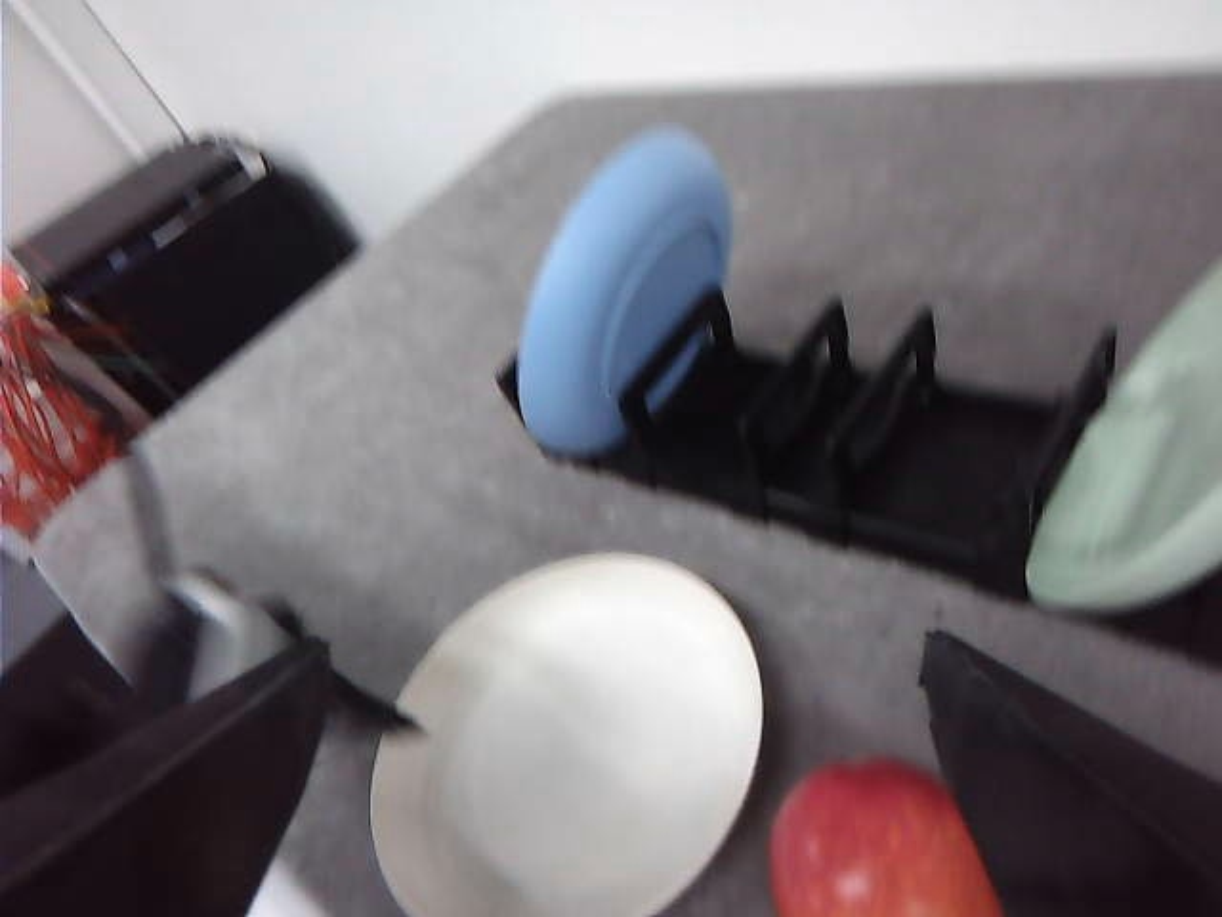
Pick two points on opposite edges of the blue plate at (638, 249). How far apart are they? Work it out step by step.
Physical size: about 18.0 cm
Edges: (529, 428), (706, 152)
Size in the image = sqrt((706 - 529)^2 + (428 - 152)^2) = 328 px
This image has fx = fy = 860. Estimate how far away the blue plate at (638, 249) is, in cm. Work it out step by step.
Depth = focal length * physical size / size in the image = 860 * 18.0 / 328 = 47.2 cm
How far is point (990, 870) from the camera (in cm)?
10.6
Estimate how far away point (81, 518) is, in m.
0.78
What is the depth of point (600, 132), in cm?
94.5
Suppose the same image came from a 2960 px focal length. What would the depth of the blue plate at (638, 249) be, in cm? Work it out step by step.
Depth = focal length * physical size / size in the image = 2960 * 18.0 / 328 = 162.4 cm
